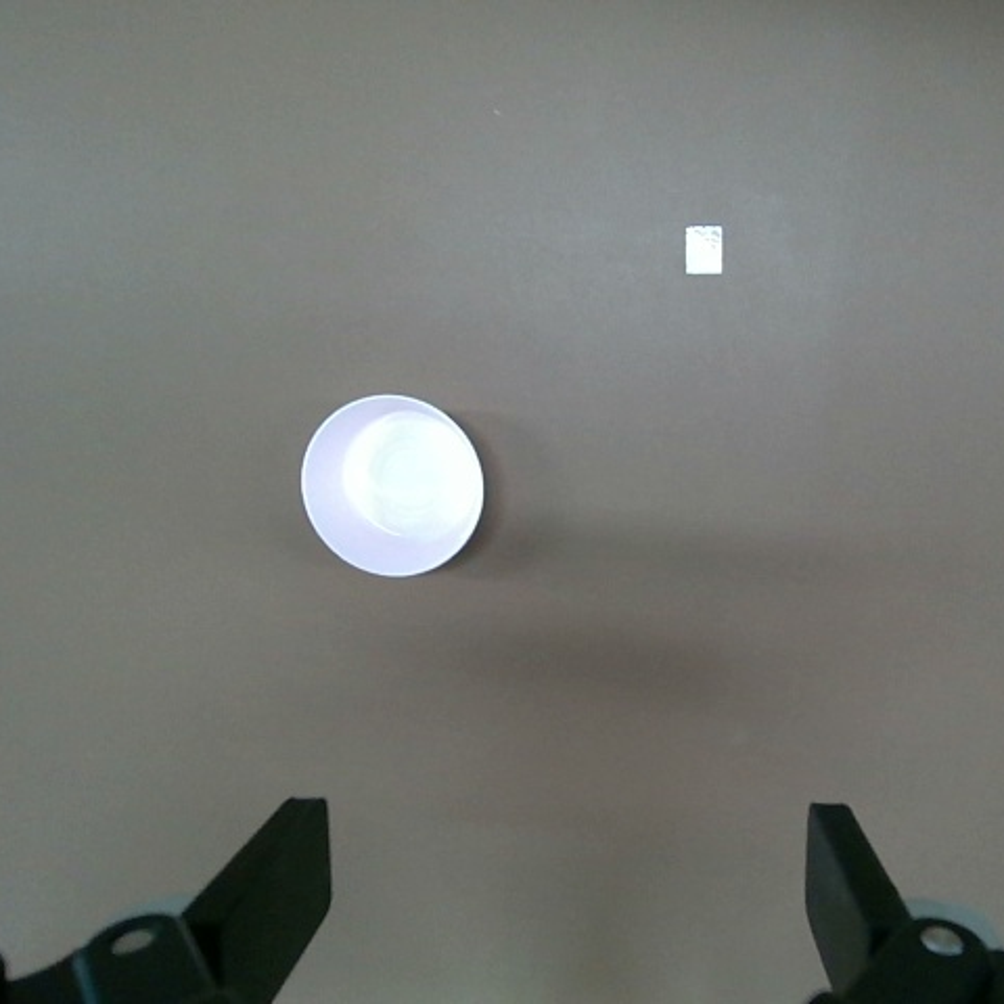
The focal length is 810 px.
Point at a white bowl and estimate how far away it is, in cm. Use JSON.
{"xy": [392, 471], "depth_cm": 56.8}
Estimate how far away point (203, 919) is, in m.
0.114
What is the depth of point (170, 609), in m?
0.591
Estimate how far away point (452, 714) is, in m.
0.602
